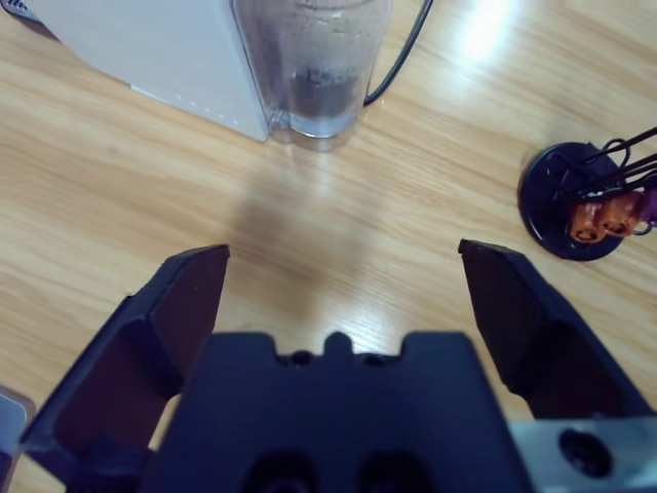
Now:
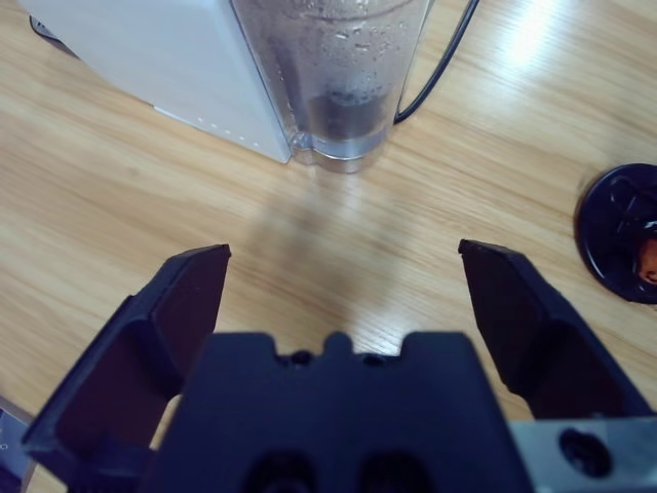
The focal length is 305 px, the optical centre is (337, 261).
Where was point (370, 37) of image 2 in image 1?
[346, 24]
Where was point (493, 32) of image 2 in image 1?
[449, 24]
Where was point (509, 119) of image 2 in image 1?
[463, 104]
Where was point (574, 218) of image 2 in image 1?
[518, 190]
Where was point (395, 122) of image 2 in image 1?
[365, 104]
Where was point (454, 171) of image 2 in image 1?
[417, 149]
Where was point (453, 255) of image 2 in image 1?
[419, 226]
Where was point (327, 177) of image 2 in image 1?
[304, 154]
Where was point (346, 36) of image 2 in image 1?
[326, 22]
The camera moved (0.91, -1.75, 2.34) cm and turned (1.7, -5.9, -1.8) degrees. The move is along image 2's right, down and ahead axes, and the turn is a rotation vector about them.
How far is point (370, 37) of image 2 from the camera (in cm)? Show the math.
Same point in image 1: (346, 24)
Lens distortion: small
Corrected for the turn = (346, 24) rotated by (-1.7, 5.9, 1.8) degrees = (384, 37)
Disparity in x = 384 − 370 = 14 px
Pixels from centre = 384 − 337 = 47 px
Depth = (focal length × move right − pixels from centre × move ahead) / disparity = (305 × 0.91 − 47 × 2.34) / 14 = (277.55 − 109.98) / 14 = 167.57 / 14 = 12.0 cm
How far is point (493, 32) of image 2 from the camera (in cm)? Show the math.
Same point in image 1: (449, 24)
Lens distortion: small
Corrected for the turn = (449, 24) rotated by (-1.7, 5.9, 1.8) degrees = (491, 32)
Disparity in x = 491 − 493 = -2 px, too small to triangulate
Estimated depth ≈ 25.9 cm
